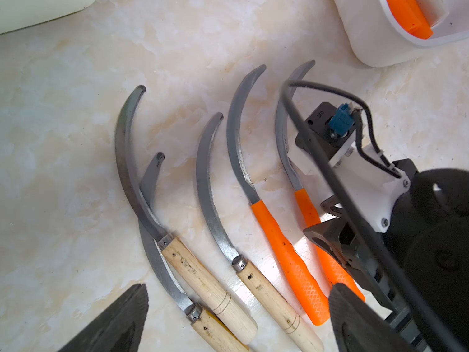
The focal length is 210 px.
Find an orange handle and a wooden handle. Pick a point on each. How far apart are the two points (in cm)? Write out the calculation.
Orange handle: pixel (313, 300), depth ≈ 23.2 cm
Wooden handle: pixel (209, 289), depth ≈ 20.9 cm
Difference in the image plane ≈ 11.4 cm
Depth difference = 23.2 − 20.9 = 2.3 cm
Straight-line distance = √(difference in the image plane² + depth difference²) = √(11.4² + 2.3²) = 11.6 cm
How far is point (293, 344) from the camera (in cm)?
24.3
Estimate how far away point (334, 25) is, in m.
0.292
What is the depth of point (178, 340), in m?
0.220
